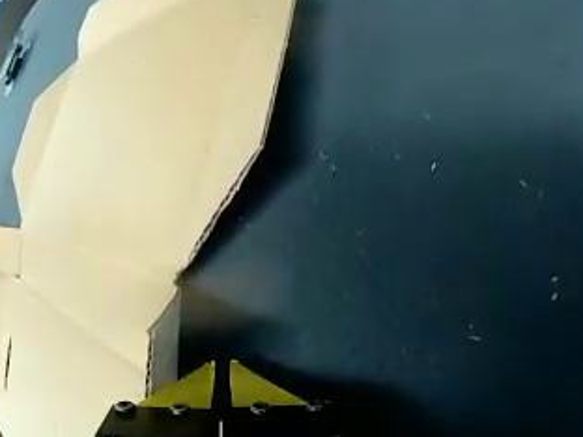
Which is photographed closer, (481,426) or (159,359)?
(481,426)

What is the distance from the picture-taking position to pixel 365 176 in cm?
10.1

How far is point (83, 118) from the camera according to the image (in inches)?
8.31

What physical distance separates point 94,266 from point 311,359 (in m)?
0.12

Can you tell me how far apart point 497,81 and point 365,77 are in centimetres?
3.9

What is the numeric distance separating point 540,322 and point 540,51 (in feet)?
0.21

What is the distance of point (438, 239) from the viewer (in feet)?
0.28

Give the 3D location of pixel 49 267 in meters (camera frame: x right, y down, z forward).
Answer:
(-0.138, 0.028, 0.194)

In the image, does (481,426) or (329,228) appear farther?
(329,228)

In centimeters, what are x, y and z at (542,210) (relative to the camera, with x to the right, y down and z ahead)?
(5.5, -0.2, 7.3)

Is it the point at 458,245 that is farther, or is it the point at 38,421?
the point at 38,421

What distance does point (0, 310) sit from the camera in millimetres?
239

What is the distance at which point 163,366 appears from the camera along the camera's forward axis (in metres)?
0.12

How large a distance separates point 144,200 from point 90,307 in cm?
5.8

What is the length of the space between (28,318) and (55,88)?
0.606ft

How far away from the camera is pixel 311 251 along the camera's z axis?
105mm

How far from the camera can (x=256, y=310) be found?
11.1cm

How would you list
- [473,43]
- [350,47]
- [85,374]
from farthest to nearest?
[85,374] → [350,47] → [473,43]

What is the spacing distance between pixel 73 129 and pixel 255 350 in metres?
0.19

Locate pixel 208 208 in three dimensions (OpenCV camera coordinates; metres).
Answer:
(-0.027, -0.003, 0.128)

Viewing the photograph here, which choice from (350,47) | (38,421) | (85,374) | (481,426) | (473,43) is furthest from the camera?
(38,421)

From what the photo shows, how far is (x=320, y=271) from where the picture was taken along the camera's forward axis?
10.2 cm

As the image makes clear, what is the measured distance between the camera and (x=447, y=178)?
8.8cm
